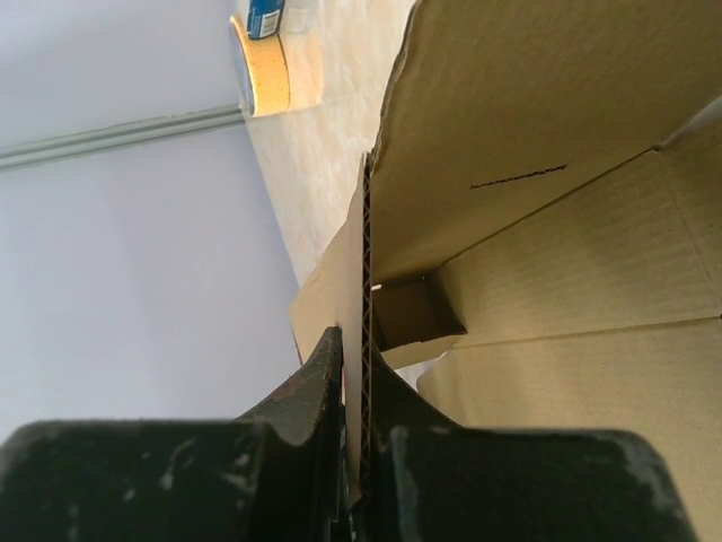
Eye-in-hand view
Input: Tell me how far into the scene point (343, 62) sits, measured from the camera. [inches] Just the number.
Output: 12.3
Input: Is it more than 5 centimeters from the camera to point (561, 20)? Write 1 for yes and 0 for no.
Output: 1
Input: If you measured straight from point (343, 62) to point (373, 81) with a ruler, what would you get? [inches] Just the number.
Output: 2.1
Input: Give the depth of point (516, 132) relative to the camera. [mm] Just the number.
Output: 109
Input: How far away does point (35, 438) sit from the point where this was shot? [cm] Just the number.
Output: 3.4
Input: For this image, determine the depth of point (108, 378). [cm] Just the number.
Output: 75.2
